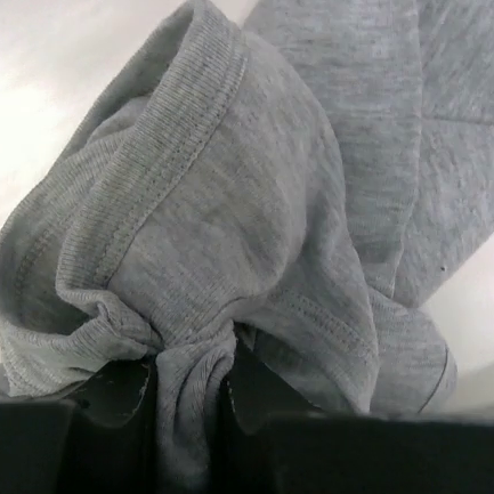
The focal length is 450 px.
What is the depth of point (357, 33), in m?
0.143
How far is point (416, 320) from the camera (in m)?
0.148
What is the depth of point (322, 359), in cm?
12.2
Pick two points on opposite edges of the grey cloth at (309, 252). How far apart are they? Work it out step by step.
Physical span ≈ 14.1 cm
Edges: (101, 96), (450, 359)
Apparent span = √((450 - 101)² + (359 - 96)²) = 437 px
